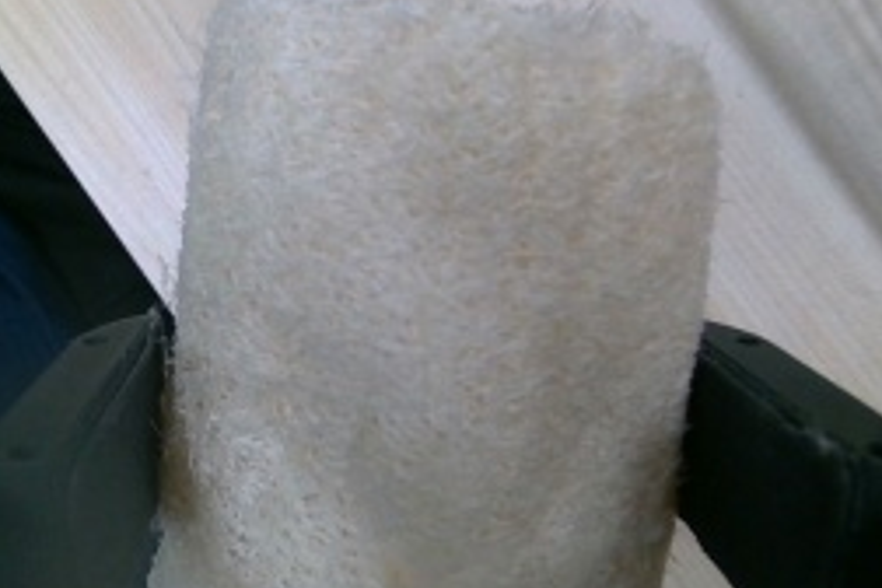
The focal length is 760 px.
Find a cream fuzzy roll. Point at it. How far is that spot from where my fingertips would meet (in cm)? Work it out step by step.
Where the fingertips would meet: at (401, 362), depth ~ 11.2 cm
Cream fuzzy roll: at (453, 159), depth ~ 6.7 cm
Ahead = object depth - fingertip depth = 6.7 - 11.2 = -4.5 cm
Right of the fingertips ~ 0.1 cm
Down from the fingertips ~ -2.1 cm
Distance = sqrt(ahead**2 + right**2 + down**2) = sqrt((-4.5)**2 + 0.1**2 + (-2.1)**2) = 5.0 cm
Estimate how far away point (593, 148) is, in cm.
6.9
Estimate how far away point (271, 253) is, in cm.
7.3
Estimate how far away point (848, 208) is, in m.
0.180
